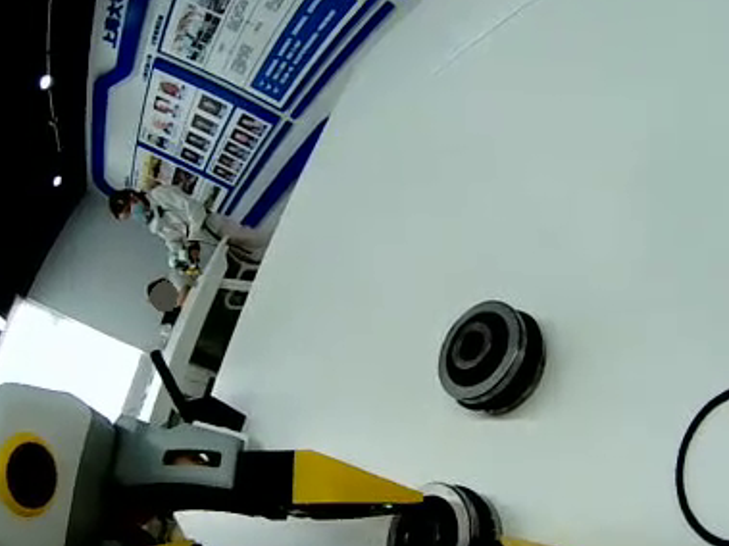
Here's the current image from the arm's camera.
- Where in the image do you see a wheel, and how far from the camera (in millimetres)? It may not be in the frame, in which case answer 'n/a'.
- [445, 537], 109 mm
